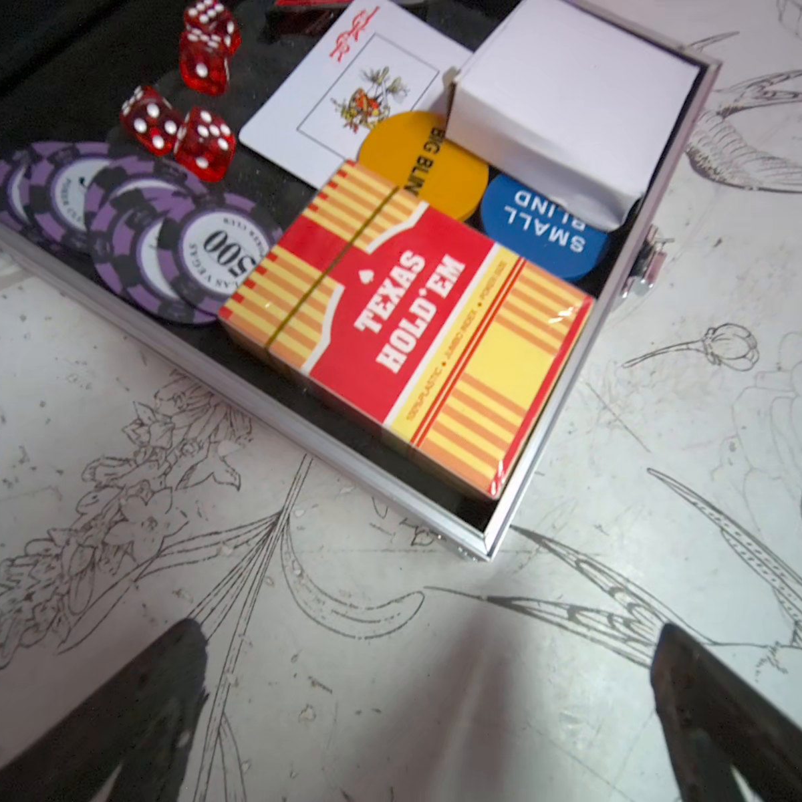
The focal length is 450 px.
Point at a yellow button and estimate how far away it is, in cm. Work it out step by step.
Pixel: (414, 166)
Endpoints: (375, 126), (486, 189)
Size in the image = sqrt((486 - 375)^2 + (189 - 126)^2) = 128 px
Real size ≈ 4.7 cm
Depth = focal length * real size / size in the image = 450 * 4.7 / 128 = 16.5 cm
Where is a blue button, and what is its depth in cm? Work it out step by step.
Pixel: (539, 221)
Endpoints: (483, 198), (597, 264)
Size in the image = sqrt((597 - 483)^2 + (264 - 198)^2) = 132 px
Real size ≈ 4.5 cm
Depth = focal length * real size / size in the image = 450 * 4.5 / 132 = 15.3 cm
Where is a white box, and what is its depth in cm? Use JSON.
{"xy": [567, 97], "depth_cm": 15.5}
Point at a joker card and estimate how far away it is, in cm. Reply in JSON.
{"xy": [351, 83], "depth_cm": 17.6}
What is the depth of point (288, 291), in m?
0.127
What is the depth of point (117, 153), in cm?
15.1
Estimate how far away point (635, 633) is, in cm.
13.7
